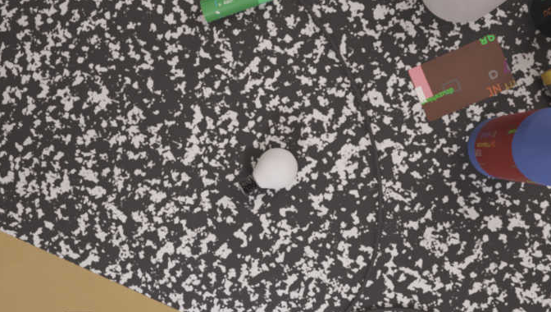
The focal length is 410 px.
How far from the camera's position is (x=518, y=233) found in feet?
1.30

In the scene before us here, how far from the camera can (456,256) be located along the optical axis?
1.310 ft

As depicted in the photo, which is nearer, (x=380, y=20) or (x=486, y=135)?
(x=486, y=135)

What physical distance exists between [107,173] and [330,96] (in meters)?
0.24

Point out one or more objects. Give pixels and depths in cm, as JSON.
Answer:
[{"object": "bottle", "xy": [541, 146], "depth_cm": 29.0}, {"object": "bulb", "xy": [271, 172], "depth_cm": 37.0}, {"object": "card", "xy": [462, 77], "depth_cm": 39.6}]

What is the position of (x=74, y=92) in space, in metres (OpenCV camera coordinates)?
(-0.211, -0.067, 0.419)

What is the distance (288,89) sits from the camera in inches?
16.00

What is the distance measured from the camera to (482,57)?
15.53 inches

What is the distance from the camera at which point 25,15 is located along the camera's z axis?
0.42 metres

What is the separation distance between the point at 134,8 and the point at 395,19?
10.28 inches

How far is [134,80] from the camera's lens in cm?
41.5

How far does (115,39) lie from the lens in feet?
1.36

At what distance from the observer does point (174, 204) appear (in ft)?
1.36

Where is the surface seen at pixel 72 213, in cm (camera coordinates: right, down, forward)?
(-21.6, 6.1, 42.1)

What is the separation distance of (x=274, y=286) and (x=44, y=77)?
1.063ft

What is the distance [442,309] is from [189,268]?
0.838 ft
